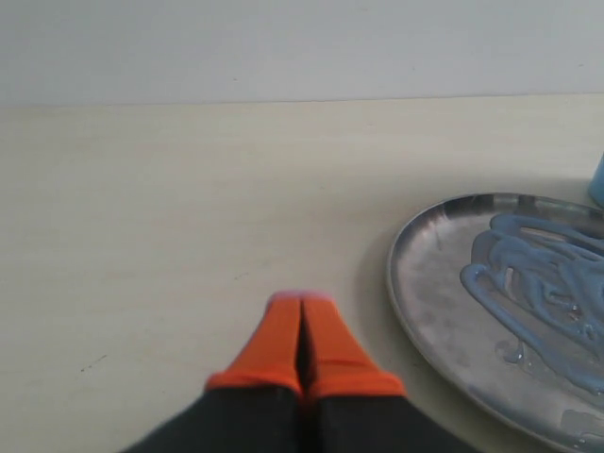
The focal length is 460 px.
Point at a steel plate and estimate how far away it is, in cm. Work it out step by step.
Pixel: (464, 337)
Edges: (402, 322), (585, 322)
Span in the image = 585 - 402 = 183 px
Actual span ~ 13.3 cm
Depth = focal length * actual span / span in the image = 460 * 13.3 / 183 = 33.4 cm
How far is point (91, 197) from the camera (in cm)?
45.5
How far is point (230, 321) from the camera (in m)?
0.332
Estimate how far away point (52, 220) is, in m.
0.425
